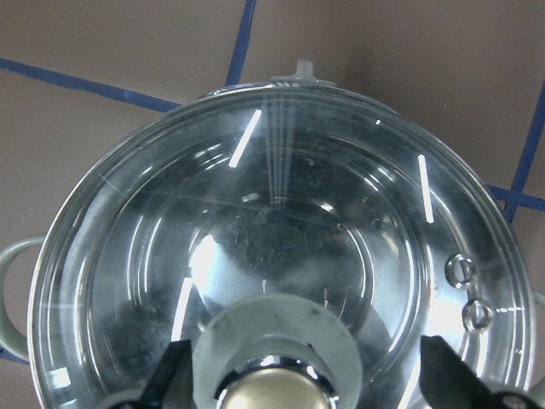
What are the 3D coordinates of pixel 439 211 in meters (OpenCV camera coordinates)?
(0.081, 0.004, 0.194)

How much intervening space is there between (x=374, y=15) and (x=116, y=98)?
0.688 feet

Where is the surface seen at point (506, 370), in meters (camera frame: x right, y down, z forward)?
(0.112, 0.080, 0.191)

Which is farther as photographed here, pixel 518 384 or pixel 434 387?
pixel 518 384

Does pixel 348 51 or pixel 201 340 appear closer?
pixel 201 340

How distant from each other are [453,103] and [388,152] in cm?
15.7

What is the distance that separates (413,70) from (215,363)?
0.26 meters

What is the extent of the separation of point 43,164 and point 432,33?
1.058ft

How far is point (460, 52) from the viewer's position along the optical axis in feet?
1.00

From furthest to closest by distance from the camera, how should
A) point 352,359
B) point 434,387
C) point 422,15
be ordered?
point 422,15
point 352,359
point 434,387

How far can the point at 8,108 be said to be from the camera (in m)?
0.31

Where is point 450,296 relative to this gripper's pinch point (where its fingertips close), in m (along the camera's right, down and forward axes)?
(0.080, -0.010, 0.046)

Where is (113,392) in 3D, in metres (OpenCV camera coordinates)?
(-0.082, 0.096, 0.203)

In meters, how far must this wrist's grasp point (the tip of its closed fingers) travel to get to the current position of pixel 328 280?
0.09

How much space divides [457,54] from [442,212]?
17.4 centimetres

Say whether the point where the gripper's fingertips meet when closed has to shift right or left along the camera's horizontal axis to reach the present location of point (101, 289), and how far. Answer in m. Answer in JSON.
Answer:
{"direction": "left", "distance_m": 0.099}

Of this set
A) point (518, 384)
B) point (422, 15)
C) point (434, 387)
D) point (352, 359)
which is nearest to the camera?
point (434, 387)

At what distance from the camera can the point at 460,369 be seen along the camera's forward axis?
118 mm

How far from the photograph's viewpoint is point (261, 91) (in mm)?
177

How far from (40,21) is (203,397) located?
1.011 feet

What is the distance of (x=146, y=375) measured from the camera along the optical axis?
0.22 meters

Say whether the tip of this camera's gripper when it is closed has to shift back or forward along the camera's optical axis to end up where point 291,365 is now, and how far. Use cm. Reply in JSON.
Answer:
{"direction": "back", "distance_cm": 2.7}

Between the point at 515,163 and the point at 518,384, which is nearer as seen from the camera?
the point at 518,384

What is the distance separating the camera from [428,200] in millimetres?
194

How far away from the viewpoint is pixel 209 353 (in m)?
0.15

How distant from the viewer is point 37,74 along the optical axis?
310mm

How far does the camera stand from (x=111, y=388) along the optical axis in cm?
20.3
